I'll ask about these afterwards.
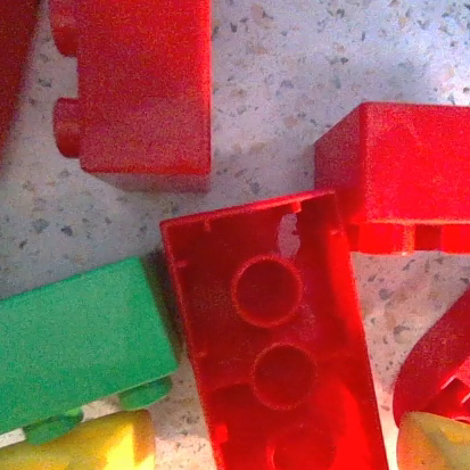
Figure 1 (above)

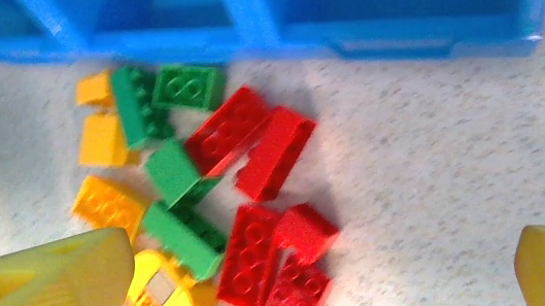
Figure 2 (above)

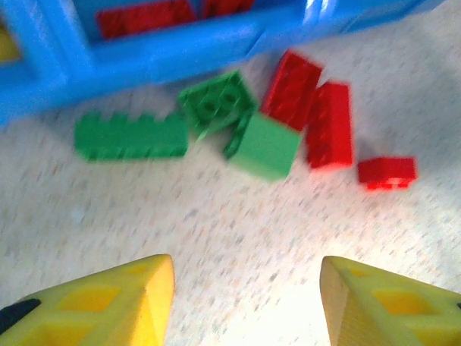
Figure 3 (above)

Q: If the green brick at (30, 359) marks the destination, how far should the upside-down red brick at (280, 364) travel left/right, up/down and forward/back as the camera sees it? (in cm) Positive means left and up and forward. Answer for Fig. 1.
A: [4, 0, -2]
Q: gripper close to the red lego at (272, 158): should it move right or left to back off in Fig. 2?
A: right
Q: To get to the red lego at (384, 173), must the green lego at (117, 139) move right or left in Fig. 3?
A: right
